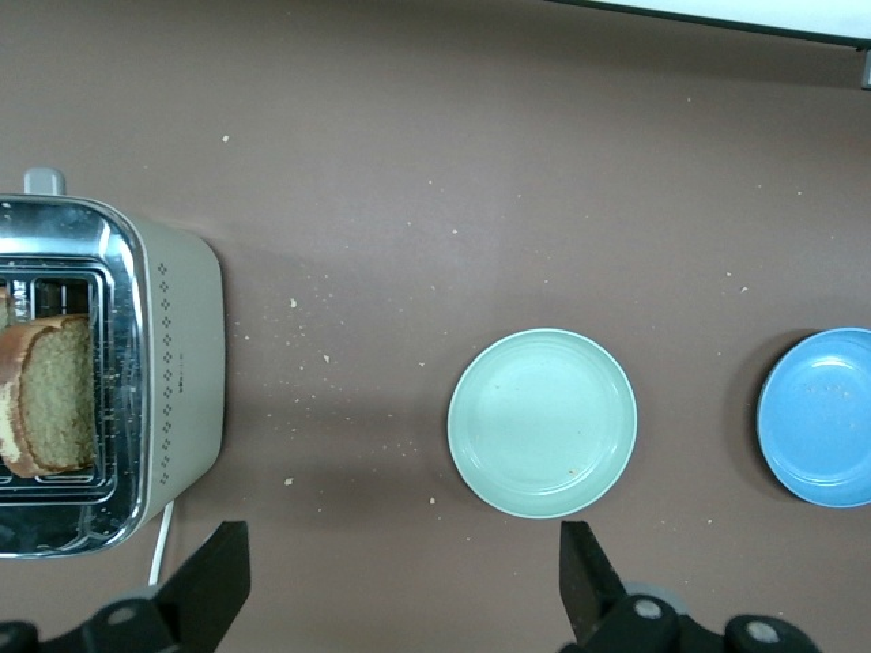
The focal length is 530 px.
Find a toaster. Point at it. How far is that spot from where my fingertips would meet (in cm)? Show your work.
Where the fingertips would meet: pixel (406, 532), depth: about 16.4 cm
Toaster: pixel (143, 278), depth: about 36.2 cm
Ahead = object depth - fingertip depth = 36.2 - 16.4 = 19.8 cm
Right of the fingertips: about -19.5 cm
Down from the fingertips: about -10.0 cm
Distance = sqrt(ahead^2 + right^2 + down^2) = sqrt(19.8^2 + (-19.5)^2 + (-10.0)^2) = 29.5 cm
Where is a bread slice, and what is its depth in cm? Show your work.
Position in the image: (46, 359)
Edges: (46, 319), (46, 474)
Size in pixels = 474 - 319 = 155 px
True size: about 10.1 cm
Depth = focal length * true size / size in pixels = 530 * 10.1 / 155 = 34.5 cm
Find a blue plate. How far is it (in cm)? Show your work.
Position in the image: (814, 402)
Edges: (814, 336), (814, 502)
Size in pixels = 502 - 336 = 166 px
True size: about 18.2 cm
Depth = focal length * true size / size in pixels = 530 * 18.2 / 166 = 58.1 cm
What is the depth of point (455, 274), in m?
0.552
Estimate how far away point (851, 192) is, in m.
0.580
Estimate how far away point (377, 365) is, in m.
0.551
